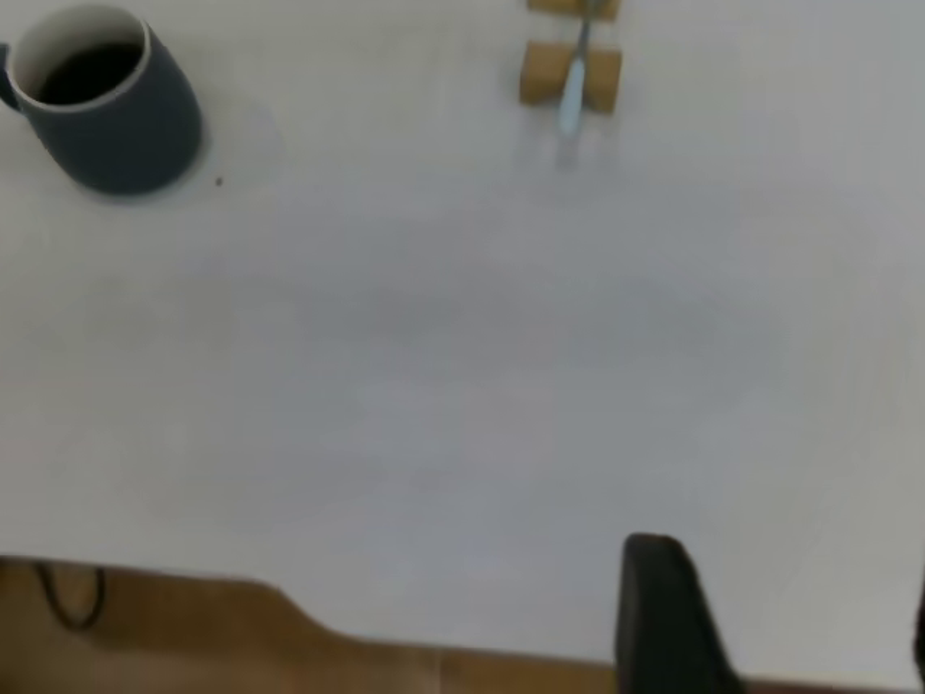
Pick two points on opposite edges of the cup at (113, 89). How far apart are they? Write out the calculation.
Real span ≈ 9.0 cm
Edge pixels: (46, 149), (163, 45)
Span in the image = sqrt((163 - 46)^2 + (149 - 45)^2) = 157 px
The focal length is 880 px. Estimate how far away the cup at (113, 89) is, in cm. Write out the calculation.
Distance from the camera = focal length * real span / span in the image = 880 * 9.0 / 157 = 50.4 cm
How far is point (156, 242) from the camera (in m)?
0.54
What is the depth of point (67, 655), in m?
1.15
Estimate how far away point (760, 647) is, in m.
0.45
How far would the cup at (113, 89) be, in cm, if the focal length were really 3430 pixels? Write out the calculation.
Distance from the camera = focal length * real span / span in the image = 3430 * 9.0 / 157 = 196.6 cm
